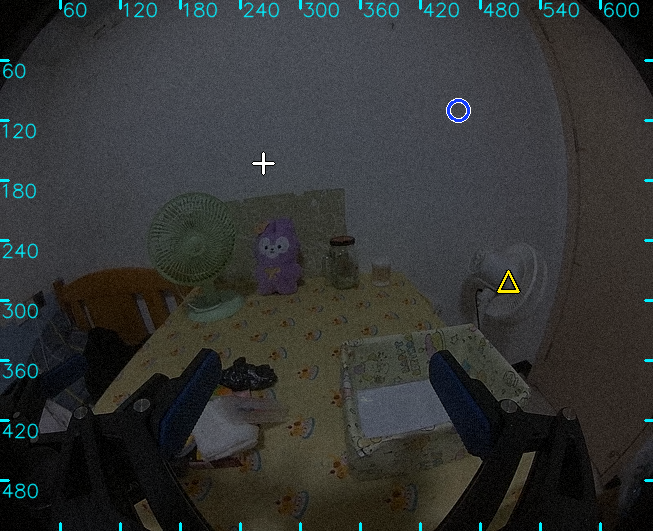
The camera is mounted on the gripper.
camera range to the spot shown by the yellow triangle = 631 millimetres
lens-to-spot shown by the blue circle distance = 623 millimetres
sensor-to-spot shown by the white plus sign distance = 686 millimetres
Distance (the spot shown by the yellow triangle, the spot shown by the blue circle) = 596 millimetres
